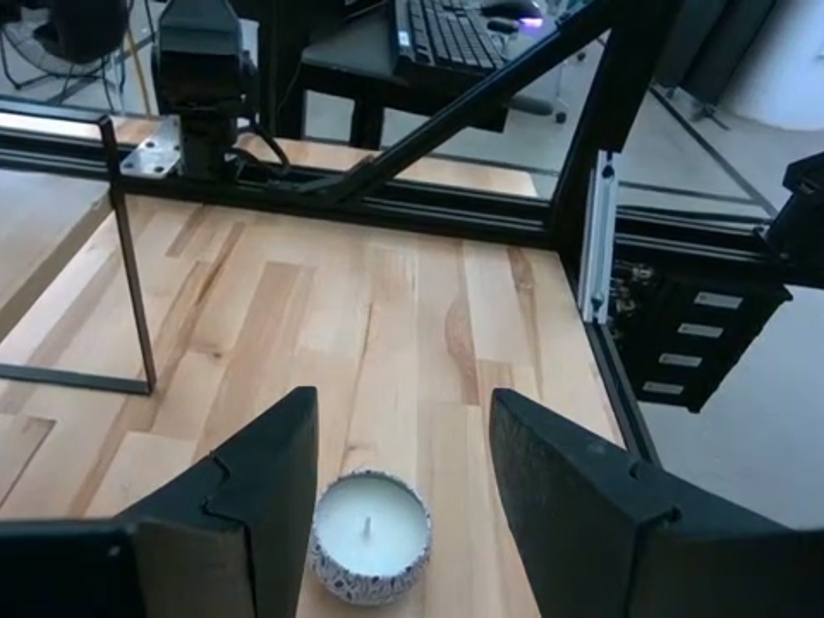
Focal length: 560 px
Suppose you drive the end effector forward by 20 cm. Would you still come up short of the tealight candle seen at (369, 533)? no
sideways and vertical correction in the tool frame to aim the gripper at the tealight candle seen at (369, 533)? 0.5 cm to the left, 13.6 cm down
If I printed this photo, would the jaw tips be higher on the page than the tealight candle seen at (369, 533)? yes
